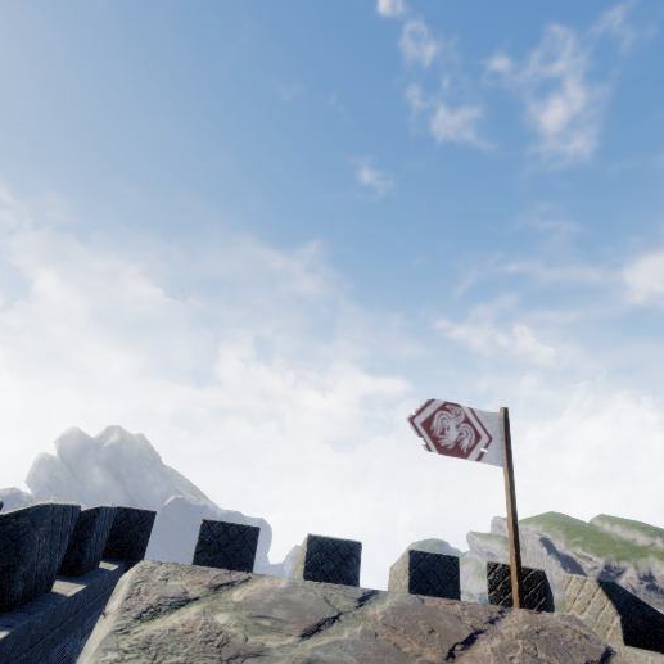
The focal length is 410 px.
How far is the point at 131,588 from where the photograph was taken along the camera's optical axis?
97cm

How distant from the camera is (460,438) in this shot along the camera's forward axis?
1113 cm

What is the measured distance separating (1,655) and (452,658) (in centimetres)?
437

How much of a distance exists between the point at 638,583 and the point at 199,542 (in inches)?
4012

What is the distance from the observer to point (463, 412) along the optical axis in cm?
1145

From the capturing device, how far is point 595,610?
874cm

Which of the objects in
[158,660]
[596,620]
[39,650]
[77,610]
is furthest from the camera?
[596,620]

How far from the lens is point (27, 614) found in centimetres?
411

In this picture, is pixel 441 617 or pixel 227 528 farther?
pixel 227 528

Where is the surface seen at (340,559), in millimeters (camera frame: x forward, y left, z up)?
(10003, -173, -5375)

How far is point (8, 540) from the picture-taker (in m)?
4.21

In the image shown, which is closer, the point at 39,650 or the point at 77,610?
the point at 39,650

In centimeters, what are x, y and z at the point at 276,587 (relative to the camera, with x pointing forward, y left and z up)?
(111, 15, -67)

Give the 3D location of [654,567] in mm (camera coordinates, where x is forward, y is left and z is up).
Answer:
(81673, -59243, -43679)

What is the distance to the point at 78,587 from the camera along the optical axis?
561 cm

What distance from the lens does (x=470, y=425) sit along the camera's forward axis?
11.4 m

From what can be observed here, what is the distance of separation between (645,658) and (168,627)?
983cm

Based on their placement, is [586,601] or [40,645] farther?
[586,601]

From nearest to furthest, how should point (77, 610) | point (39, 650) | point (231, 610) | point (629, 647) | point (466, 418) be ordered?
point (231, 610) < point (39, 650) < point (77, 610) < point (629, 647) < point (466, 418)

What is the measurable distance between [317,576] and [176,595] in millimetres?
10079

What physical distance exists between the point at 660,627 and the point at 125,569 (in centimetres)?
1045

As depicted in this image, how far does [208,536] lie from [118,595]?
9.65 meters

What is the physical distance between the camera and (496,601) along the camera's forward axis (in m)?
10.9
